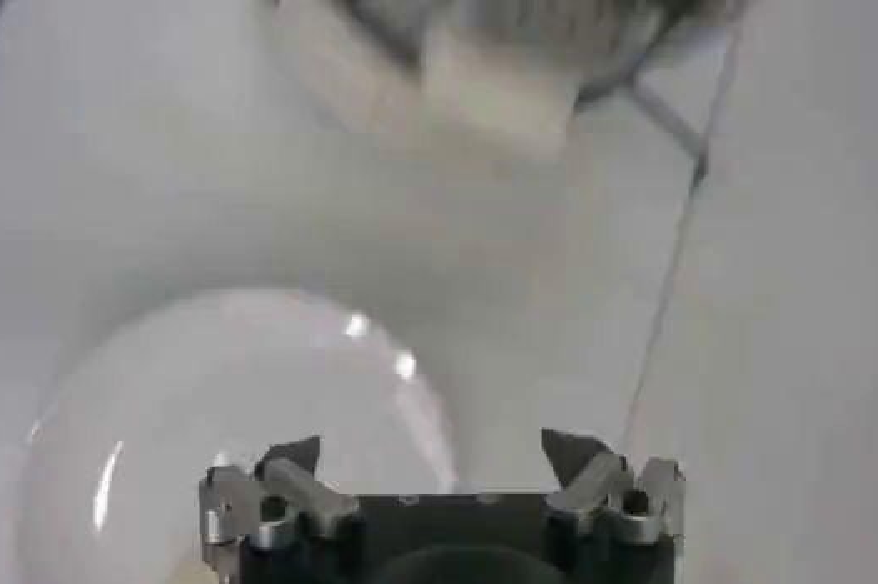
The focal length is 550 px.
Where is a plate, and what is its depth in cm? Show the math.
Location: (251, 369)
Edges: (17, 528), (410, 352)
Size in the image = sqrt((410 - 17)^2 + (528 - 352)^2) = 431 px
Real size: about 29.2 cm
Distance from the camera = focal length * real size / size in the image = 550 * 29.2 / 431 = 37.3 cm
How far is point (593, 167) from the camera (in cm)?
51.2
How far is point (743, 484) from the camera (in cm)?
40.6
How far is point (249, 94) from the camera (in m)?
0.41
